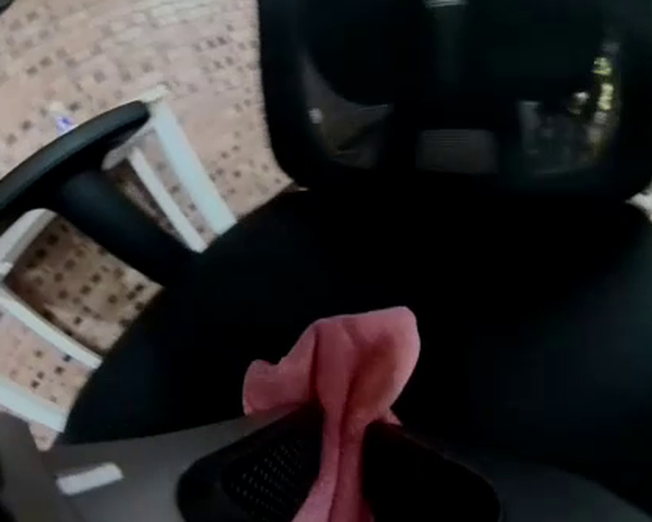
### Please tell me the depth of the pink cloth at (341, 361) as seen from the camera.
~9.9 cm

### Estimate depth: the spot at pixel (163, 199).
~90.8 cm

### Is the distance from the camera to the spot at pixel (257, 186) smaller than the distance from the camera to the spot at pixel (196, 138)? Answer yes or no.
no

### camera to the spot at pixel (268, 172) distance pls
~134.7 cm

### What depth does the camera see the spot at pixel (182, 171) at?
~54.8 cm

### The pink cloth at (341, 361) is how far from the spot at pixel (182, 171)?
~64.8 cm

### Estimate the distance between the camera and the spot at pixel (257, 174).
~129.9 cm

